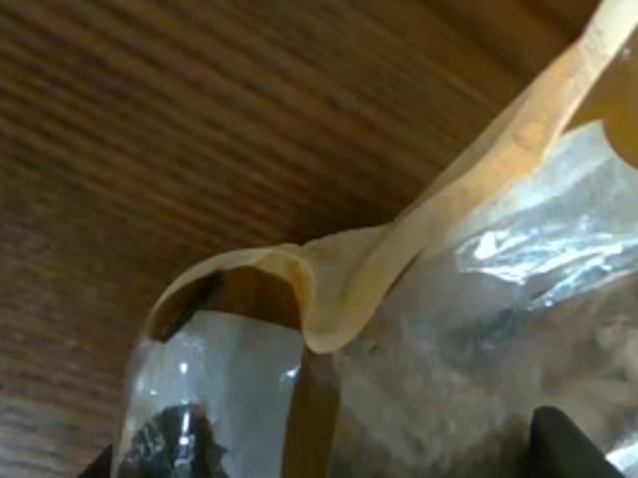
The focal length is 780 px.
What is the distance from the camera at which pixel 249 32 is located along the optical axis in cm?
8.8

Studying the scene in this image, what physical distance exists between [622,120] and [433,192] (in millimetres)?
28

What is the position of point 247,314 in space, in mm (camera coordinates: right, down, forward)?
(-8, 8, 88)

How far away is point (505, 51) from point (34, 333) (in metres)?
0.069

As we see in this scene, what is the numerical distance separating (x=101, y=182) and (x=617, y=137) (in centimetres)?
6.9

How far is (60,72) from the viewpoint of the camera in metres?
0.082

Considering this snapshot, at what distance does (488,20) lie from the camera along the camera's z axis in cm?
9.9

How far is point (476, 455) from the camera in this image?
8.5cm

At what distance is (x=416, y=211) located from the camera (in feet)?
0.343

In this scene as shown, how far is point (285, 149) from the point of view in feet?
0.314

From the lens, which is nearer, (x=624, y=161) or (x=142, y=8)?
(x=142, y=8)

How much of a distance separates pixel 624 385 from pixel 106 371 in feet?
0.254

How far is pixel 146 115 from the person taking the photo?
0.087 meters

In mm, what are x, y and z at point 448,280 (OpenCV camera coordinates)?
(17, 5, 103)

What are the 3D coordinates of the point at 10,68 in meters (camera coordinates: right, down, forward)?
(-0.032, -0.018, 0.080)

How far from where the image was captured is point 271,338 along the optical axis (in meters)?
0.086

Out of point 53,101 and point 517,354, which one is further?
point 517,354

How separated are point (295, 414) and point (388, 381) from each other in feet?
0.038

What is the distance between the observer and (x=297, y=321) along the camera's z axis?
0.088 meters

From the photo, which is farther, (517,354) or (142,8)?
(517,354)

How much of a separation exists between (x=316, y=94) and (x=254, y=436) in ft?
0.132
